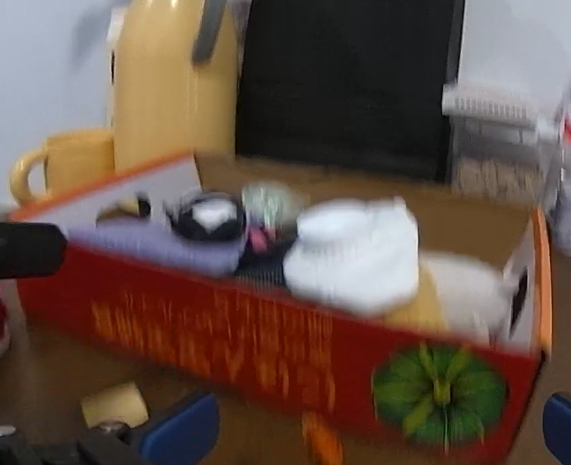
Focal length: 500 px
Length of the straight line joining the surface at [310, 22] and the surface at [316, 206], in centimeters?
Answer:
Roughly 25.1cm
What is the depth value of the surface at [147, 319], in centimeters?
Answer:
Roughly 25.3cm
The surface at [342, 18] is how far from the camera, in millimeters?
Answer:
Roughly 533mm
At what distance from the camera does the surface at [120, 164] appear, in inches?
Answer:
Roughly 20.9in
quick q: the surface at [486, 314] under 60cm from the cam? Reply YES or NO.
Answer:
YES
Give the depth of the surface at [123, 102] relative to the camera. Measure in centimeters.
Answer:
Roughly 50.4cm
